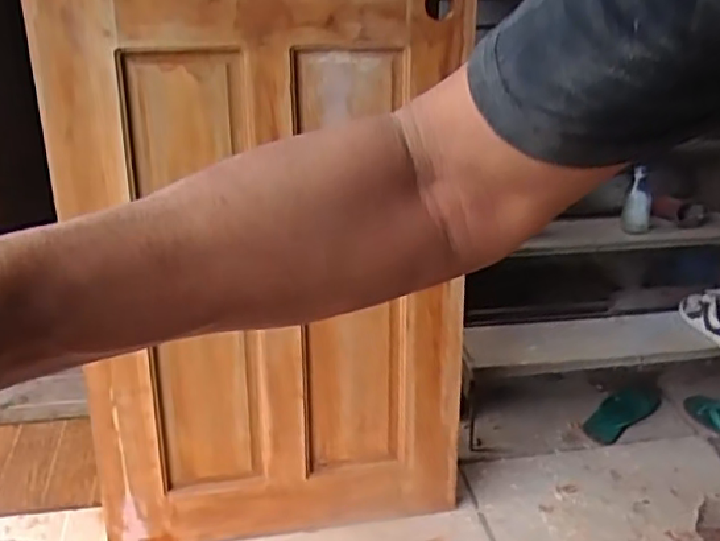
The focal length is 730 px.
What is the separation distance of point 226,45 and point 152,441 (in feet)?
2.356

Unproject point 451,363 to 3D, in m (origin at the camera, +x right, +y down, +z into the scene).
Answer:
(0.180, 0.183, 1.438)

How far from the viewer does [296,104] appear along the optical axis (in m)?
1.232

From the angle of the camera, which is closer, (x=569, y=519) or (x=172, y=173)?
(x=172, y=173)

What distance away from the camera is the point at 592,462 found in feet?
5.416

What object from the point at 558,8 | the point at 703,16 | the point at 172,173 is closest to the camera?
the point at 703,16

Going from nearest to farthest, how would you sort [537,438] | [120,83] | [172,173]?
[120,83] → [172,173] → [537,438]

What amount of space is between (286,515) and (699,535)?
82.8cm

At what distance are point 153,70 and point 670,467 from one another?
1.349 metres

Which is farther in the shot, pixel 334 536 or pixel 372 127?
pixel 334 536

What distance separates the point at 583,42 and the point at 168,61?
0.955 m

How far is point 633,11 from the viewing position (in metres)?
0.271

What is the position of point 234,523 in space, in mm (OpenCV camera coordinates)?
(-249, 498, 1443)

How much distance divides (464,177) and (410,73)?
0.909m

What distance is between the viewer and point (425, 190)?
35.7cm

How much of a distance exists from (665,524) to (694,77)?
4.674ft

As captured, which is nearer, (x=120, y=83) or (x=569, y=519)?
(x=120, y=83)

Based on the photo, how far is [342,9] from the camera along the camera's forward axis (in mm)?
1149

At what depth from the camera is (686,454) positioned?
5.454 feet

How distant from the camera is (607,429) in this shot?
1749 millimetres

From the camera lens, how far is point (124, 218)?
0.306m

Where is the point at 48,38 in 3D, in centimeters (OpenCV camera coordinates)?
(-45.5, -33.8, 106.7)

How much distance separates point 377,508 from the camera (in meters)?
1.483
